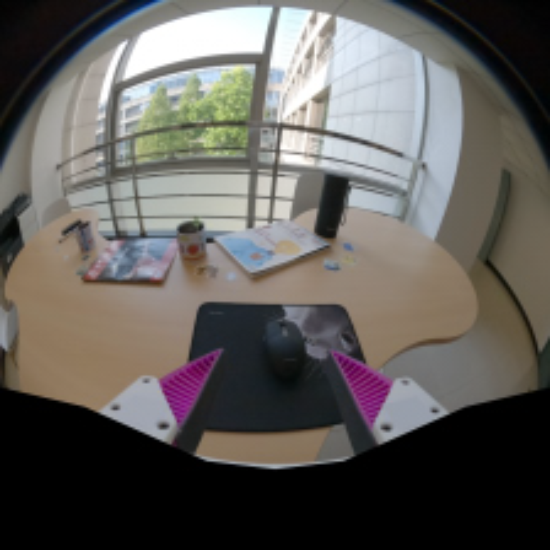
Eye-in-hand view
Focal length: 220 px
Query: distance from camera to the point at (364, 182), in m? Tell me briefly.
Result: Measured from the camera, the point at (364, 182) is 1.732 m away.
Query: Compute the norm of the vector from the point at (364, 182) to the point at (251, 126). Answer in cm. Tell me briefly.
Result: The point at (251, 126) lies at a distance from the point at (364, 182) of about 111.1 cm.
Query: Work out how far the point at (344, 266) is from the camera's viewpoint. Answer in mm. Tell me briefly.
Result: Looking through the camera, the point at (344, 266) is about 566 mm away.
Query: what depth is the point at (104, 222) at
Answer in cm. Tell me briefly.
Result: The camera sees the point at (104, 222) at a depth of 179.5 cm.
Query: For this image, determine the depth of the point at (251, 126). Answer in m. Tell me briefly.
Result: The z-distance from the camera to the point at (251, 126) is 1.386 m.
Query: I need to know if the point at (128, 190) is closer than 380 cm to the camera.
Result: yes
